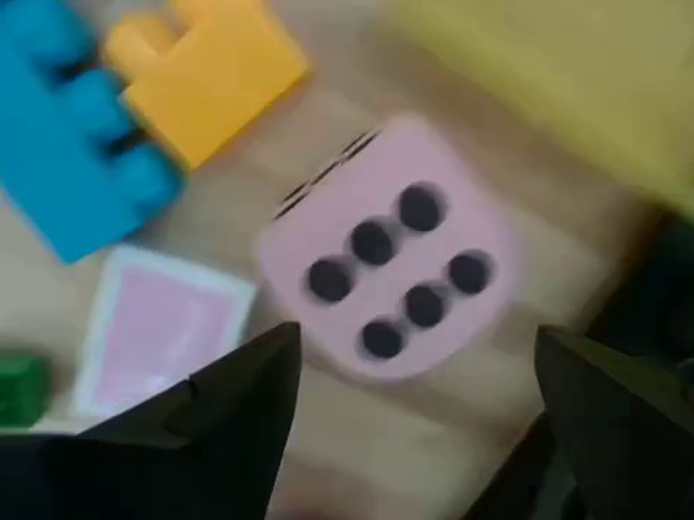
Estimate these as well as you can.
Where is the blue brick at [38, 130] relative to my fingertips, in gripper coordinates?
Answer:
left by 13.9cm, then up by 4.0cm, then forward by 8.8cm
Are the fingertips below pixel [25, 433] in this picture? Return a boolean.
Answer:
false
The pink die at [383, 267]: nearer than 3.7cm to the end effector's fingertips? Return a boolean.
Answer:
false
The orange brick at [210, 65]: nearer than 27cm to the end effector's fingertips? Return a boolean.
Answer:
true
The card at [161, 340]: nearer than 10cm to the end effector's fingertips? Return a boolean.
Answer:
false
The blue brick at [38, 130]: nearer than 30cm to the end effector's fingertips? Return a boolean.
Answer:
true
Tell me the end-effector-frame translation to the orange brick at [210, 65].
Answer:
left by 7.4cm, then up by 6.3cm, then forward by 9.8cm
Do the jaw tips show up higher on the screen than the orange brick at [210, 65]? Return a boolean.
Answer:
false
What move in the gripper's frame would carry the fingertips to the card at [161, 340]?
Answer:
left by 11.2cm, then down by 5.7cm, then forward by 9.9cm
